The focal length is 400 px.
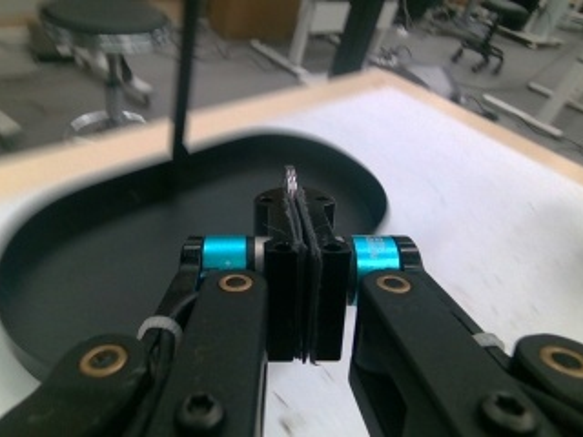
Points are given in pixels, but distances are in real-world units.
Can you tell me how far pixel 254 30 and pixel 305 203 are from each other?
266.5 centimetres

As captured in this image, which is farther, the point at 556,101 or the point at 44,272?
the point at 556,101

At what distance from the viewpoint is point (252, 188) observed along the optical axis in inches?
13.77

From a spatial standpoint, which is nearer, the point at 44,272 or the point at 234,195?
the point at 44,272

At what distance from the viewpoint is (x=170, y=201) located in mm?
311

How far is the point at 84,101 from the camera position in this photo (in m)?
1.56

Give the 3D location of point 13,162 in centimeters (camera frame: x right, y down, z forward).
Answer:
(-23.1, -4.6, 30.7)

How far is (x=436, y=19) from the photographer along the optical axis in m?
3.64

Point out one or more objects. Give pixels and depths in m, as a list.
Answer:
- tray [95, 254]: 0.256 m

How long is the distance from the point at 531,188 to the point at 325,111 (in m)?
0.25

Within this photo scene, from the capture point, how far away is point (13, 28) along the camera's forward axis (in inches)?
75.32

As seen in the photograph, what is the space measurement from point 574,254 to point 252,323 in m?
0.43

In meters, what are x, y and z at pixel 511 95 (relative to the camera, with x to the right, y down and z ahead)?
(1.466, -0.828, 2.790)

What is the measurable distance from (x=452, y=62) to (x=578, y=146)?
1.13 meters

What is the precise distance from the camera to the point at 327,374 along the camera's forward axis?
23.7 cm

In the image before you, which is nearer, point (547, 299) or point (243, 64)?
point (547, 299)

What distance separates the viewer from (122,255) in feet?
0.86

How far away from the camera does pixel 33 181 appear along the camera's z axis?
0.30 m
